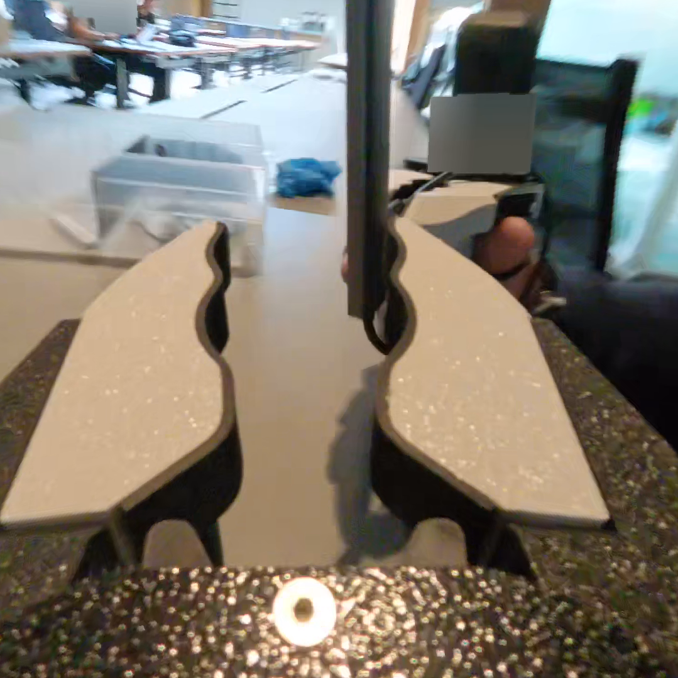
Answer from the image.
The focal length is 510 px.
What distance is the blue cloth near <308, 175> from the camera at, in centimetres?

I'd say 72.1 cm.

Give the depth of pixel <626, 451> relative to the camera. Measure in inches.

2.9 in.

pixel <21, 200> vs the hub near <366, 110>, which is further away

That would be pixel <21, 200>.

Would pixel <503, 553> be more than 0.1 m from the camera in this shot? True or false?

false

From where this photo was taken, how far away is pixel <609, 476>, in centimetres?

Maybe 7.1 cm.

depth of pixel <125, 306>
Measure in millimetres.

Roughly 92 mm from the viewpoint.

